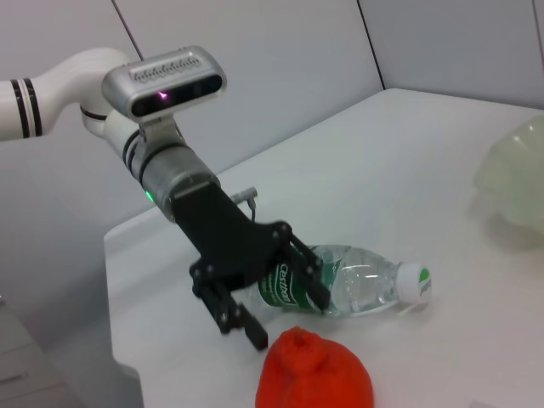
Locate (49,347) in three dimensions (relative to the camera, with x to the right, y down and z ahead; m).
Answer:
(-0.416, 0.259, 0.949)

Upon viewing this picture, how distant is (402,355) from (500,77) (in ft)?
1.601

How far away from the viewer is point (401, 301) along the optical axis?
0.423m

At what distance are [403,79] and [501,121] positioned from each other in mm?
293

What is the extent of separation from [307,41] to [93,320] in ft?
2.114

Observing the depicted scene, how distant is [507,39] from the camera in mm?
675

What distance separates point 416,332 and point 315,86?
25.54 inches

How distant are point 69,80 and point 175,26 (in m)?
0.393

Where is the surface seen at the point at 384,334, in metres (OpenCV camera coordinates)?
(0.088, 0.106, 0.425)

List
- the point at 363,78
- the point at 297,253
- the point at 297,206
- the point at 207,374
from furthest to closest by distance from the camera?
the point at 363,78
the point at 297,206
the point at 207,374
the point at 297,253

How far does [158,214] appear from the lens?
0.879 metres

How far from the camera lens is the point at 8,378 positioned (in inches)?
56.74

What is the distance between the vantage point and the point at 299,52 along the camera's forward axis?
940mm

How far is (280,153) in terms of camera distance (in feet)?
3.022

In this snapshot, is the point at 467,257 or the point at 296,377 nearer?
the point at 296,377

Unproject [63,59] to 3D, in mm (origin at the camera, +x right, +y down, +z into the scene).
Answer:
(-331, -226, 804)

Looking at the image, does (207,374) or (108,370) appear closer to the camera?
(207,374)

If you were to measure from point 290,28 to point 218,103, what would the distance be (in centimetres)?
18.5

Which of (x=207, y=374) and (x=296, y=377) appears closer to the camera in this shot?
(x=296, y=377)

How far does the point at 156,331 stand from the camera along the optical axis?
56.2cm

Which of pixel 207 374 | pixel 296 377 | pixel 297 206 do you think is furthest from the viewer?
pixel 297 206

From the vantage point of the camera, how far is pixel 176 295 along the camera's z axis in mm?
615

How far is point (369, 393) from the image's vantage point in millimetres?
351
